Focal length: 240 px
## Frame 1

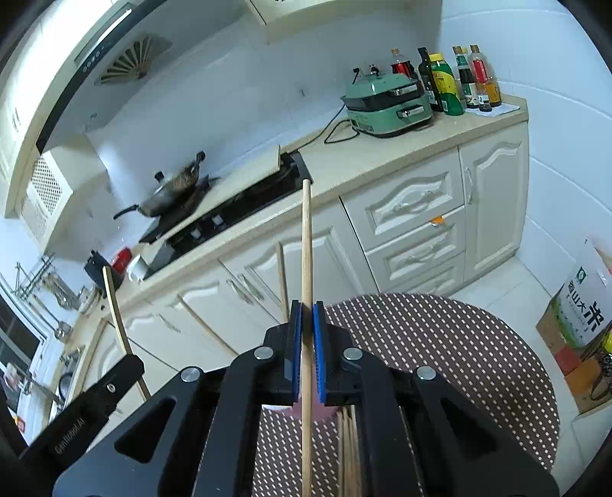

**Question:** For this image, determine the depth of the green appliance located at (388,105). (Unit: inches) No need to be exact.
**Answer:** Its depth is about 23 inches.

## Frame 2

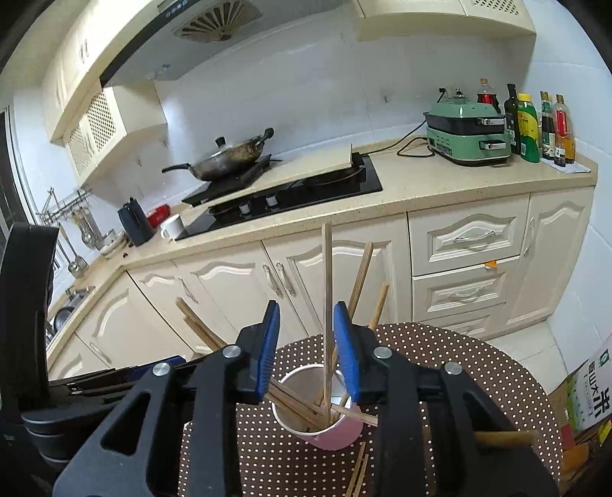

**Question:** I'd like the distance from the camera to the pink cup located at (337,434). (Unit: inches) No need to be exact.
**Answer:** 7 inches from the camera.

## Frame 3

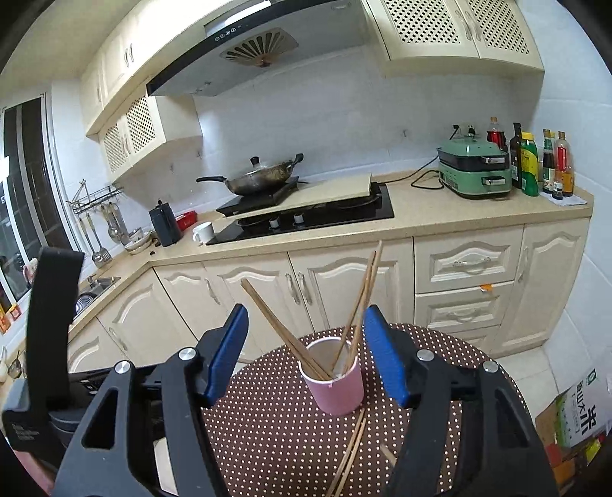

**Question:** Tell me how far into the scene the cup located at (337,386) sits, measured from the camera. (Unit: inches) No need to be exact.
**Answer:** Estimated at 10 inches.

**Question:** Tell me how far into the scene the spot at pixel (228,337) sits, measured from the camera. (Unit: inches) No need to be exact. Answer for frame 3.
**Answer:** About 4 inches.

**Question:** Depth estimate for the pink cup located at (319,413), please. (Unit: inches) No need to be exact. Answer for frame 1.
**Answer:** Its depth is about 10 inches.

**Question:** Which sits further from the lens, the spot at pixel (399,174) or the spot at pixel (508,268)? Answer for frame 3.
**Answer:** The spot at pixel (399,174), it's more distant.

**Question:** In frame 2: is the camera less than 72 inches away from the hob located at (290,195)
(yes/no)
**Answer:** yes

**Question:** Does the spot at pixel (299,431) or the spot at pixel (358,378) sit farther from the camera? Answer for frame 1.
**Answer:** The spot at pixel (299,431), I'd say.

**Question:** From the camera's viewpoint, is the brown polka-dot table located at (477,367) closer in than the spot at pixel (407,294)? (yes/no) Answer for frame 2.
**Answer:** yes

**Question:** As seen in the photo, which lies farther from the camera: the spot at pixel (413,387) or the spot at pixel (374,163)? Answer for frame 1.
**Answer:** The more distant is the spot at pixel (374,163).

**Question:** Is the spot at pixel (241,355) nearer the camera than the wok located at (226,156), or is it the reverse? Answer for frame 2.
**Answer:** I'd say the spot at pixel (241,355).

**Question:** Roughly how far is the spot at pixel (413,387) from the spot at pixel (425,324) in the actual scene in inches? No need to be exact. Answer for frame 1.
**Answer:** Just about 12 inches.

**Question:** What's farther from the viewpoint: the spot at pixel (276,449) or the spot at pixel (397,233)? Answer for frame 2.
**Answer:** The spot at pixel (397,233) is further away.

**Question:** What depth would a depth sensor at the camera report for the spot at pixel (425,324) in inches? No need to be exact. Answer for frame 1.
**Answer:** The spot at pixel (425,324) sits about 12 inches away.

